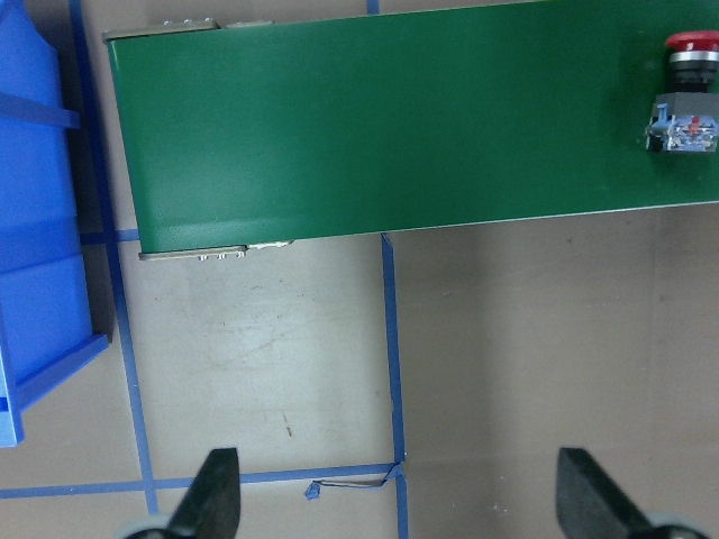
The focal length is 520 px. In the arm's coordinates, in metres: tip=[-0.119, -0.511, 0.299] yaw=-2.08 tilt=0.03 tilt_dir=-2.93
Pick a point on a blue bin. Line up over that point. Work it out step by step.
Blue bin: pixel (48, 341)
Where the gripper would land: (372, 289)
Offset right in the image ≈ -0.247 m
Offset up in the image ≈ -0.021 m
Image right, in the arm's axes = (cos(yaw), sin(yaw)) = (cos(-2.08), sin(-2.08)) = (-0.487, -0.873)
Image up, in the arm's axes = (-sin(yaw), cos(yaw)) = (0.873, -0.487)
Move = offset right × image right + offset up × image up = -0.247 × (-0.487, -0.873) + (-0.021) × (0.873, -0.487) = (0.102, 0.226) m
Goal = tip + move = (-0.119, -0.511) + (0.102, 0.226) = (-0.017, -0.285) m
Distance to move = √(0.102² + 0.226²) = 0.248 m
Lined up already (within 0.02 m)? 0.248 ≥ 0.02, so no
